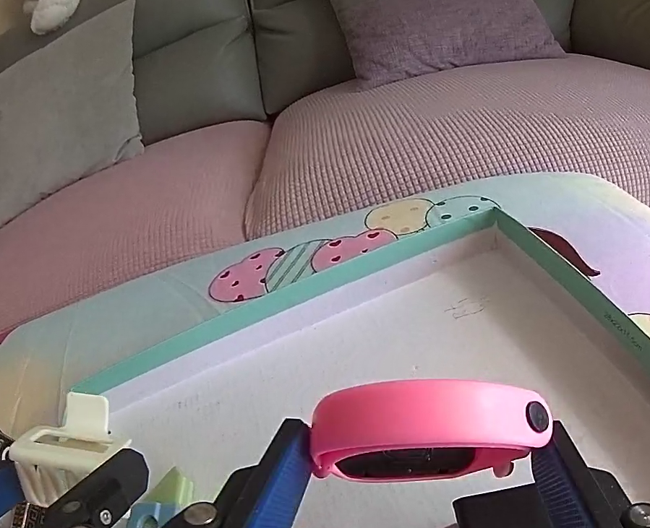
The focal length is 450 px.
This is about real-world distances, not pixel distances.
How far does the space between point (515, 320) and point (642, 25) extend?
848 millimetres

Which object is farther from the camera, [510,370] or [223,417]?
[223,417]

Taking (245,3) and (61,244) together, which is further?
(245,3)

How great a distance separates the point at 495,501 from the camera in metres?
0.120

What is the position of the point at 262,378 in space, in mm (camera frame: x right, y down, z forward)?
(-36, 62, 239)

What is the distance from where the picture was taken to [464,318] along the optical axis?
0.751ft

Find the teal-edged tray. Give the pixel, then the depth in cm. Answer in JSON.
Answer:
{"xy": [646, 353], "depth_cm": 15.2}

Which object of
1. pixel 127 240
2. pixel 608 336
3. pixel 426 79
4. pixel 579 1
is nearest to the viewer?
pixel 608 336

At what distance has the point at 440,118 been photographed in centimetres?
50.9

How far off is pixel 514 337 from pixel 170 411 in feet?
0.646

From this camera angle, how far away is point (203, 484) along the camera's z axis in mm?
196

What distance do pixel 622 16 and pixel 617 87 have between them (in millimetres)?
368

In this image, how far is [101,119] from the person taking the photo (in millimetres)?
765

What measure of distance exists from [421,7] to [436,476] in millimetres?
789

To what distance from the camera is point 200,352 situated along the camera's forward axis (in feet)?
0.825

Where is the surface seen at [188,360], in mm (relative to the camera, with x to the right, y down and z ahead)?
(-83, 55, 252)

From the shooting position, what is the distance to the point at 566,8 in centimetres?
81.7

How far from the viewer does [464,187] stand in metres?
0.359
